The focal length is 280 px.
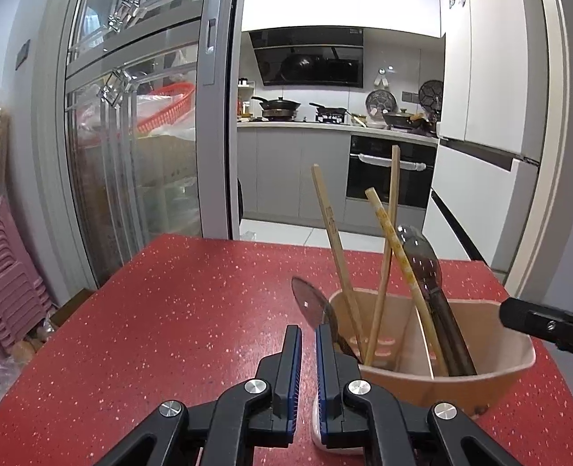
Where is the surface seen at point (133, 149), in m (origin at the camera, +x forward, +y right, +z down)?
(0.644, -0.417, -0.234)

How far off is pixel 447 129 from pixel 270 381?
4.317ft

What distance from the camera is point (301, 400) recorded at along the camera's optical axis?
0.240 meters

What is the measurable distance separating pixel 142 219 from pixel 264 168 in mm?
1412

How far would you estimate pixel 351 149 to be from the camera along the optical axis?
1.793m

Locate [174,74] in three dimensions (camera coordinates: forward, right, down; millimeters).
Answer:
(525, -262, -369)

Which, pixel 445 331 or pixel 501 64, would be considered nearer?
pixel 445 331

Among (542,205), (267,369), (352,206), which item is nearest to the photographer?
(267,369)

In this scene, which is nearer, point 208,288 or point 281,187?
point 208,288

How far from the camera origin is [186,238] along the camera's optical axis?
0.607m

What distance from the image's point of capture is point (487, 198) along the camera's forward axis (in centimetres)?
58.1

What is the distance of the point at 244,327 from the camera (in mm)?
343

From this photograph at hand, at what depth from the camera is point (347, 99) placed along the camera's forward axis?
211.2cm

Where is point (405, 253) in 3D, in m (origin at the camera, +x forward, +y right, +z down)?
(0.196, 0.091, 0.015)

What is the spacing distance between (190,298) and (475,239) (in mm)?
721

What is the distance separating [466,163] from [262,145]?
1498 millimetres

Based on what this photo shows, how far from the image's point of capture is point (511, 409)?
183 mm

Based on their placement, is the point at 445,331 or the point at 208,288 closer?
the point at 445,331

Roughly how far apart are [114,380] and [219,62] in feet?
1.810

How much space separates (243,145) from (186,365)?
194.1cm

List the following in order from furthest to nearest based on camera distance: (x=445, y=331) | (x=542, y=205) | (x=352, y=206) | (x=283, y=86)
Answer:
(x=283, y=86)
(x=352, y=206)
(x=542, y=205)
(x=445, y=331)

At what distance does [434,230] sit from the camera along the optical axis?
112.7cm

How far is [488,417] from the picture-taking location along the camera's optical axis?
18.5 centimetres
